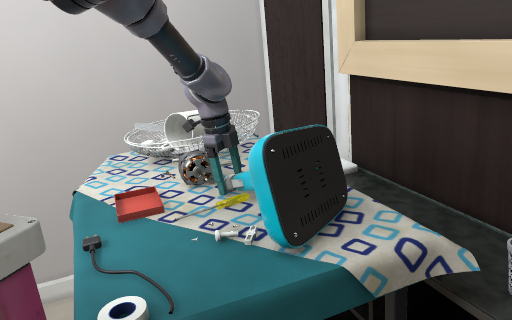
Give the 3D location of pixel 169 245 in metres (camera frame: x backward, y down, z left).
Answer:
(-0.797, 0.161, 0.163)

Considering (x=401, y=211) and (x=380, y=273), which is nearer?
(x=380, y=273)

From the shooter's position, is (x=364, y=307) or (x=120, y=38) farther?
(x=120, y=38)

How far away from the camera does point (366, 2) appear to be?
1254 mm

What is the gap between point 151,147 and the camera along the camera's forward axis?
1.21 metres

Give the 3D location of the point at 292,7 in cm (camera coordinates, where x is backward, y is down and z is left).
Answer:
(-167.8, -60.6, -14.5)

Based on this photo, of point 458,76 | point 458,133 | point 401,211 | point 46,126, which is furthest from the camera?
point 46,126

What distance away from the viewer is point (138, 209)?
969 mm

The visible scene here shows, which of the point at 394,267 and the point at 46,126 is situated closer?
the point at 394,267

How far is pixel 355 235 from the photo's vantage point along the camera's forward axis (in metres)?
0.77

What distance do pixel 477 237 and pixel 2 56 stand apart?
173.7 centimetres

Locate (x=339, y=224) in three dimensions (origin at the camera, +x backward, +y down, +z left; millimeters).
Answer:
(-812, 124, -160)

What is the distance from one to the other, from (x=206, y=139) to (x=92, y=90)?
41.43 inches

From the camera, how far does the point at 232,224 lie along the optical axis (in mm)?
855

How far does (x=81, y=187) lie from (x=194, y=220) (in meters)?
0.43

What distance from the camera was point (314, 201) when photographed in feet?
2.55

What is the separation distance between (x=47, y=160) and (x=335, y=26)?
1295 mm

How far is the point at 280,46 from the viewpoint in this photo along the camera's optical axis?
1.85 m

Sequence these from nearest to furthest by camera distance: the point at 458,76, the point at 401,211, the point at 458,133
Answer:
the point at 458,76
the point at 458,133
the point at 401,211

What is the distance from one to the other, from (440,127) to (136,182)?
81.6cm

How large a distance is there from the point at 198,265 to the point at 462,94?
730 millimetres

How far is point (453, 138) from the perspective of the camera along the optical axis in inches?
41.34

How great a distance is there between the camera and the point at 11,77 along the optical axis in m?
1.67
